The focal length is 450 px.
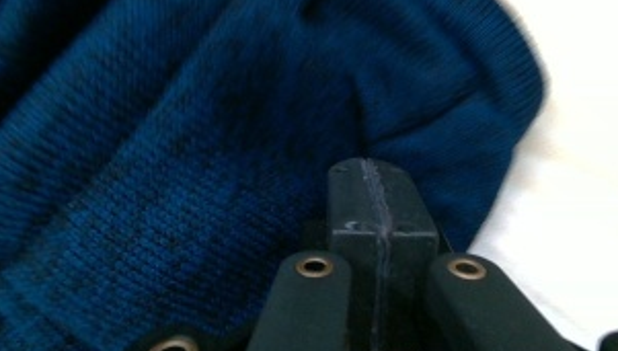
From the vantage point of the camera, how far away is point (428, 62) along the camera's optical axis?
135mm

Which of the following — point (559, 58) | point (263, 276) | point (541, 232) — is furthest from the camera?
point (559, 58)

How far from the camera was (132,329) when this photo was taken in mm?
94

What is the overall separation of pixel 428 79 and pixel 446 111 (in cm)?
1.3

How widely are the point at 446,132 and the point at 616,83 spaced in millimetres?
68

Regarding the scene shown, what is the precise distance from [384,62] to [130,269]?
94mm

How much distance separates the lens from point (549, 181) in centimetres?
13.0

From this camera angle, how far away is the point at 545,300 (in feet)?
0.383

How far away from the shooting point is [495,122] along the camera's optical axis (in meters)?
0.121

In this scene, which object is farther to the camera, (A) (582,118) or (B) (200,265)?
(A) (582,118)

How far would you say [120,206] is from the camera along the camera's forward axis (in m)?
0.096

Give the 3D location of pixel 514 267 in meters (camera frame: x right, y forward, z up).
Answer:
(0.056, 0.121, -0.025)

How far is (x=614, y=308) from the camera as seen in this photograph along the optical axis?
0.375ft

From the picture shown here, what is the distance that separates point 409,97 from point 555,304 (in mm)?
69

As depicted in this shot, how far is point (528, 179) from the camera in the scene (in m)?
0.129

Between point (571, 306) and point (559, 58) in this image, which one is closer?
point (571, 306)

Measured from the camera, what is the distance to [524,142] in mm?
128

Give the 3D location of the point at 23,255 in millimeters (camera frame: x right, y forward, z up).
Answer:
(-61, 96, -17)

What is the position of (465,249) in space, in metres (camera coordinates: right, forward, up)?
(0.038, 0.109, -0.018)

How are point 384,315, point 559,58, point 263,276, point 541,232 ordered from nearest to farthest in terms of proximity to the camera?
1. point 384,315
2. point 263,276
3. point 541,232
4. point 559,58
